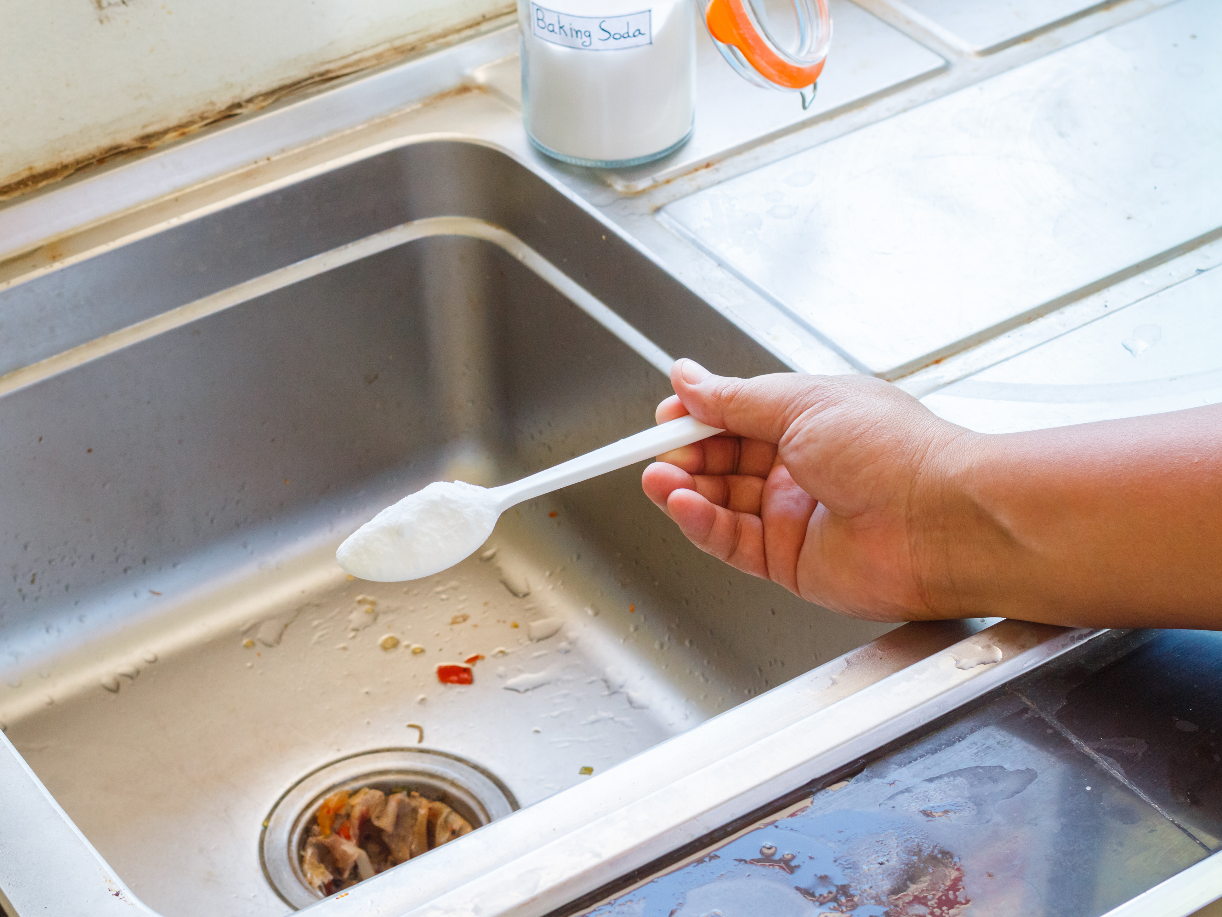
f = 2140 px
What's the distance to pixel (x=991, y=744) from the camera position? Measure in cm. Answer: 68.3
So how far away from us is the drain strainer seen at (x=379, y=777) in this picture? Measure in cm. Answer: 91.4
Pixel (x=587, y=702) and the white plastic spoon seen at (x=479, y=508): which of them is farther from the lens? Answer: pixel (x=587, y=702)
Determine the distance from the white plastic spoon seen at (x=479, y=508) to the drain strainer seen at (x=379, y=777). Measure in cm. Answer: 19.0
